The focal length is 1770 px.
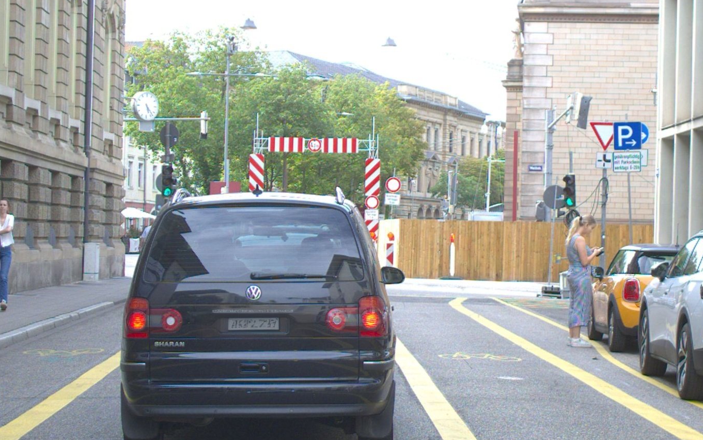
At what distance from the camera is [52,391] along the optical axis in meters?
16.4

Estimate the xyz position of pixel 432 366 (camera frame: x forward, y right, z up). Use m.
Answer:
(19.03, 0.87, -1.56)

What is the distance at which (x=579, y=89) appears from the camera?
6396 cm

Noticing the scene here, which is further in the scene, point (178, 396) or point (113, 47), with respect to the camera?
point (113, 47)

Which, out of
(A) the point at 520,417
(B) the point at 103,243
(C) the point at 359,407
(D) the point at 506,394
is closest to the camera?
(C) the point at 359,407

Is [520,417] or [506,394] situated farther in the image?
[506,394]

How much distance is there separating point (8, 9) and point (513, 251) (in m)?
28.6

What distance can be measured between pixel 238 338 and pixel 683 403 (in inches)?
277

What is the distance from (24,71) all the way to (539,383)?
2067 centimetres

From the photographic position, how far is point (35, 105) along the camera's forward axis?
36.4 m

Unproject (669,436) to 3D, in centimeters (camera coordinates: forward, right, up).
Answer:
(1352, 243, -164)

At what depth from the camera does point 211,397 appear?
1052 cm

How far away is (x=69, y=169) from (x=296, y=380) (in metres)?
32.5

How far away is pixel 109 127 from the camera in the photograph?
46.9 metres

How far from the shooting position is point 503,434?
1325 cm

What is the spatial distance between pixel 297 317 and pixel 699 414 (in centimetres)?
595

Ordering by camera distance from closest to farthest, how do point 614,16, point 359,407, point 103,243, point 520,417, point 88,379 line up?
point 359,407, point 520,417, point 88,379, point 103,243, point 614,16

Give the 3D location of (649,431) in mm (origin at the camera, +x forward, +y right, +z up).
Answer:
(13825, 2328, -1642)

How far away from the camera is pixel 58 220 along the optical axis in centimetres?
3936

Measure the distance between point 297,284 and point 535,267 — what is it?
4871 centimetres

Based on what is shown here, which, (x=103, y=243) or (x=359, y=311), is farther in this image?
(x=103, y=243)

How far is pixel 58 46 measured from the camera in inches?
1552

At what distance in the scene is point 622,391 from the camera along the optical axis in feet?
56.8
